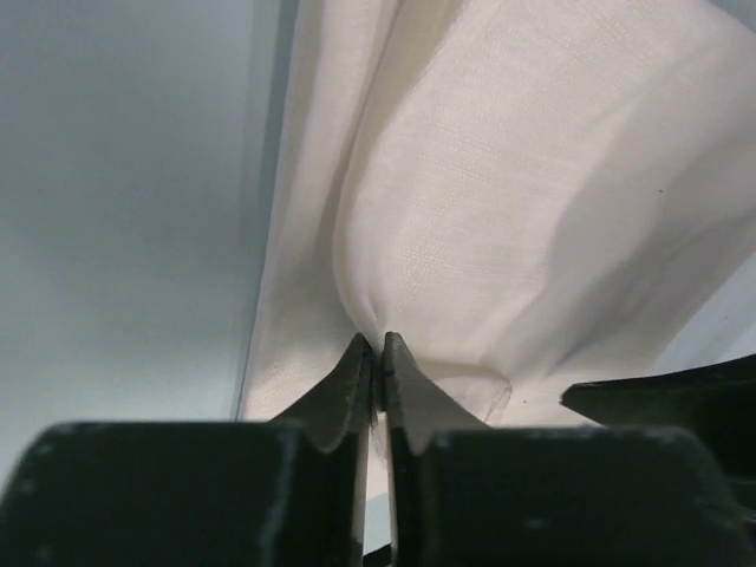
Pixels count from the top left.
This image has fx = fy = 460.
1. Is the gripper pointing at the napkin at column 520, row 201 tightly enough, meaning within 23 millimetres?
No.
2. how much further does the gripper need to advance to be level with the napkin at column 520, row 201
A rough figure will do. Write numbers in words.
Thirty-six millimetres.
